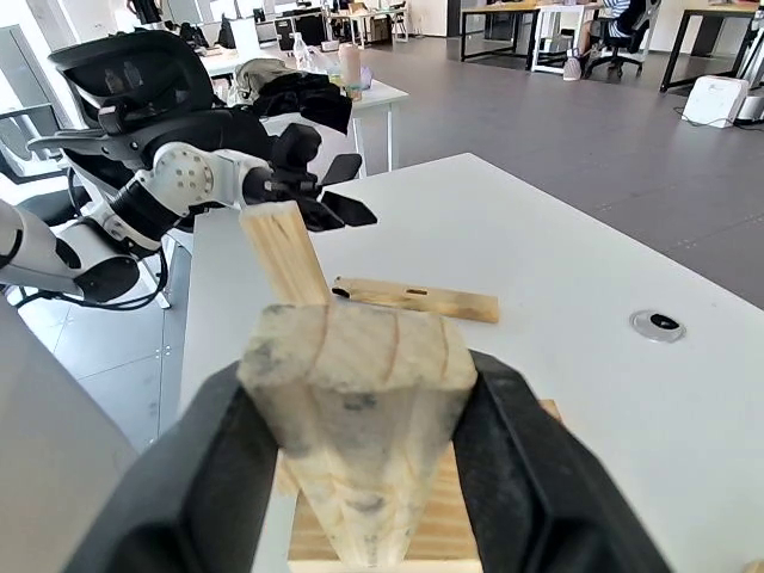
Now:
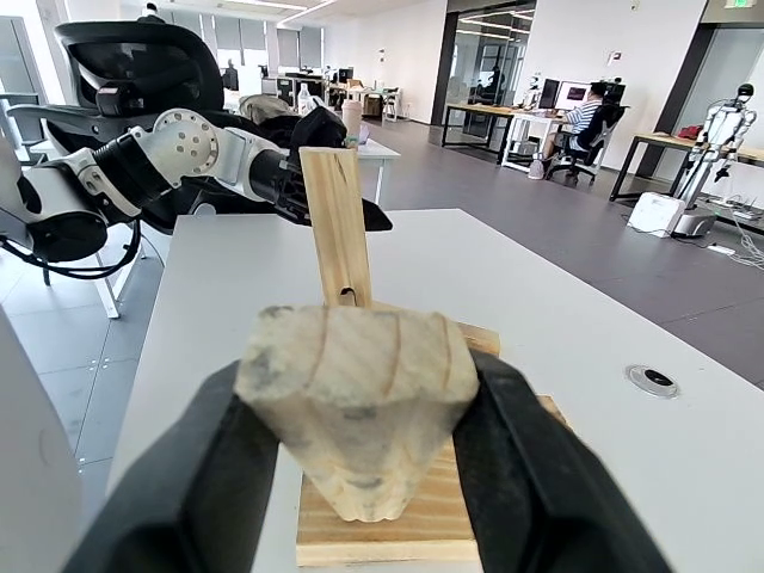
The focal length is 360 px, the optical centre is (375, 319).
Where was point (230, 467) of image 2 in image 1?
on the gripper
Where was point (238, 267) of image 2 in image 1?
[256, 260]
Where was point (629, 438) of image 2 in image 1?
[624, 388]
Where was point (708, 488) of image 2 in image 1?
[699, 431]
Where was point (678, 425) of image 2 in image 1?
[678, 370]
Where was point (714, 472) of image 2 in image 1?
[708, 414]
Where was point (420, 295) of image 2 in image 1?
[426, 263]
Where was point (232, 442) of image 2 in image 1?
on the gripper
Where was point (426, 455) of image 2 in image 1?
on the gripper
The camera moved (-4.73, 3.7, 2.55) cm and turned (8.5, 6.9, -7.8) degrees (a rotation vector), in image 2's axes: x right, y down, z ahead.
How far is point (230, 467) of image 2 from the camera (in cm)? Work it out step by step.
In image 1: it moves with the camera, so can't triangulate
Depth by eye ≈ 6.3 cm
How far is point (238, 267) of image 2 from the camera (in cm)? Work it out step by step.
In image 1: (256, 260)
Lens distortion: small
Corrected for the turn = (256, 260) rotated by (-8.5, -6.9, 7.8) degrees = (214, 293)
Shift in y = 293 − 267 = 26 px
Pixels from centre = 293 − 319 = -26 px
Depth = (focal length × move down − pixels from centre × move ahead) ÷ shift = (360 × 3.7 − (-26) × 2.55) ÷ 26 = (1332 − (-66.3)) ÷ 26 = 1398.3 ÷ 26 = 53.8 cm
